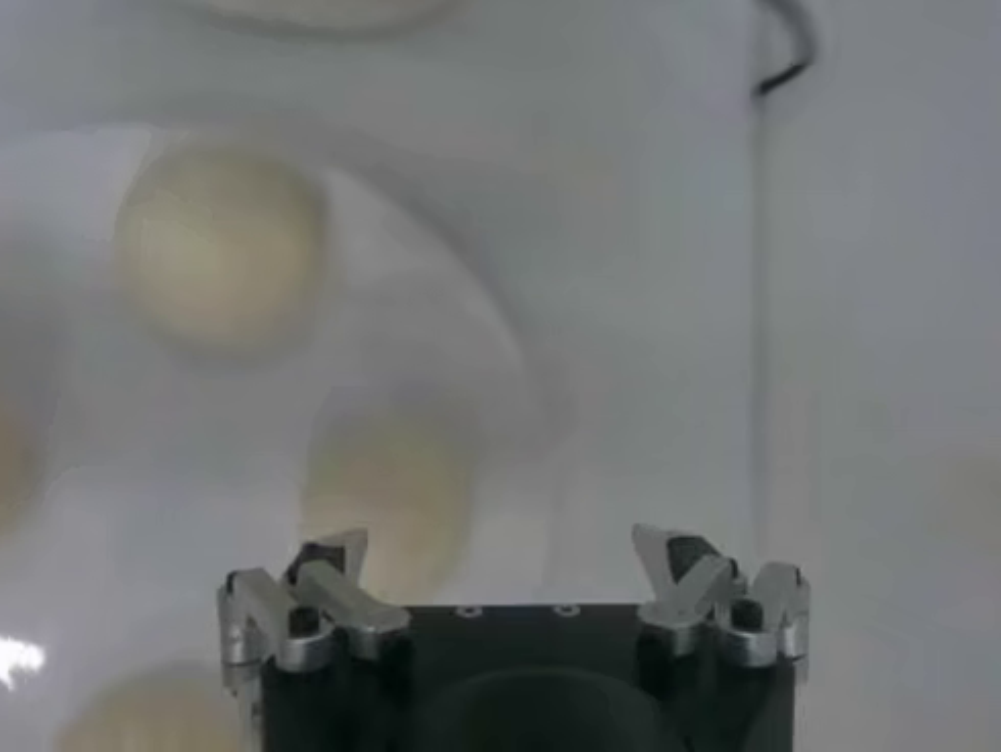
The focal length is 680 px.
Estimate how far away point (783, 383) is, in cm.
40.1
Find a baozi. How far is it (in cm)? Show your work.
Position in the image: (223, 246)
Edges: (184, 341), (255, 155)
Size in pixels = sqrt((255 - 184)**2 + (341 - 155)**2) = 199 px
Physical size ~ 9.6 cm
Depth = focal length * physical size / size in pixels = 680 * 9.6 / 199 = 32.8 cm
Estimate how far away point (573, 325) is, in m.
0.394
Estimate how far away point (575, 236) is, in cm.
40.1
